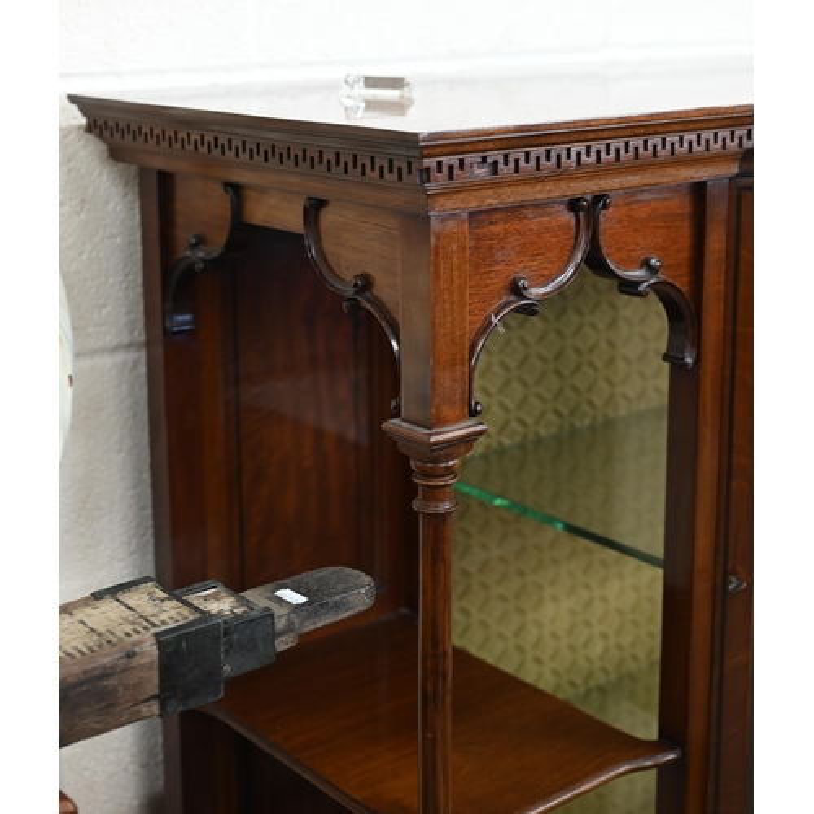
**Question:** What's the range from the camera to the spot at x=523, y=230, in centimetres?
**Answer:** Around 197 cm

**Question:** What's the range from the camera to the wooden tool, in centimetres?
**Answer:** Around 144 cm

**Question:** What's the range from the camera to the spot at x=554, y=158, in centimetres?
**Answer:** Around 194 cm

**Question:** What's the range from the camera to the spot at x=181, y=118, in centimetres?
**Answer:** Around 214 cm

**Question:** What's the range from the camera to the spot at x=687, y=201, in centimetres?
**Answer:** Around 215 cm

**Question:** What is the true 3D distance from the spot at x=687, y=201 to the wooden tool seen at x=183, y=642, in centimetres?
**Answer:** Around 96 cm

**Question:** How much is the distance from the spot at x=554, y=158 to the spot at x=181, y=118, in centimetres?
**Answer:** Around 46 cm

